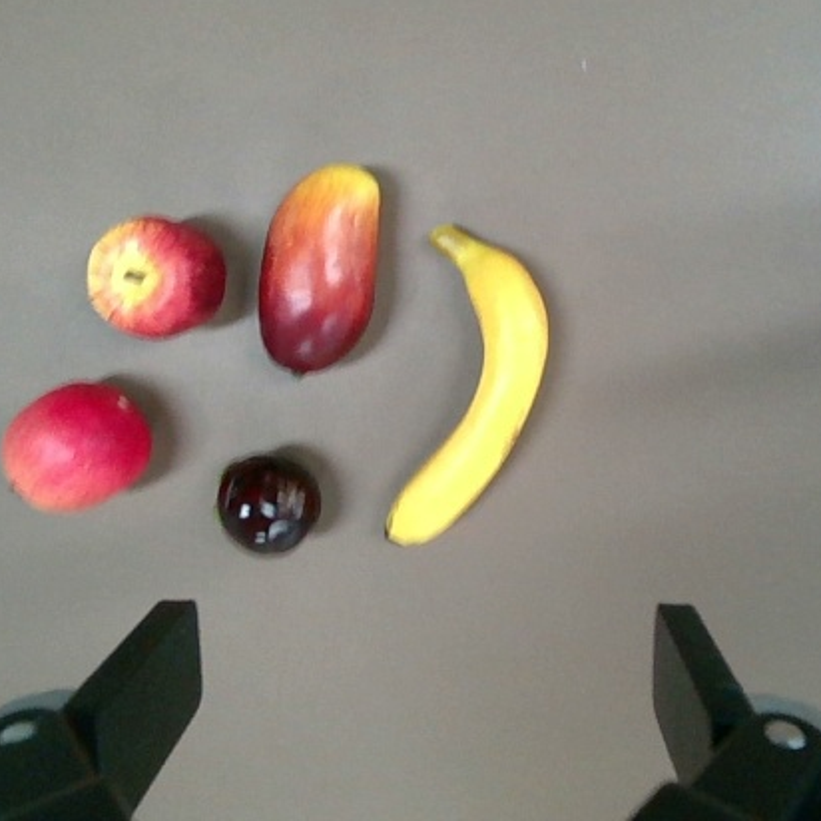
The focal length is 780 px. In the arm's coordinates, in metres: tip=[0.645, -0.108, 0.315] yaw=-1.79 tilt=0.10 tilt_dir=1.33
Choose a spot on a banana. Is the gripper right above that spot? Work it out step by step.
Banana: at (485, 393)
Spot straight below the gripper: (504, 419)
Offset right in the picture ≈ -0.011 m
Offset up in the picture ≈ 0.014 m
Picture right, in the arm's axes = (cos(yaw), sin(yaw)) = (cos(-1.79), sin(-1.79)) = (-0.217, -0.976)
Picture up, in the arm's axes = (-sin(yaw), cos(yaw)) = (0.976, -0.217)
Move = offset right · picture right + offset up · picture up = -0.011 · (-0.217, -0.976) + 0.014 · (0.976, -0.217) = (0.016, 0.008) m
Goal = tip + move = (0.645, -0.108) + (0.016, 0.008) = (0.661, -0.100) m
Length of the move = √(0.016² + 0.008²) = 0.018 m
Lined up (within 0.02 m)? 0.018 < 0.02, so yes
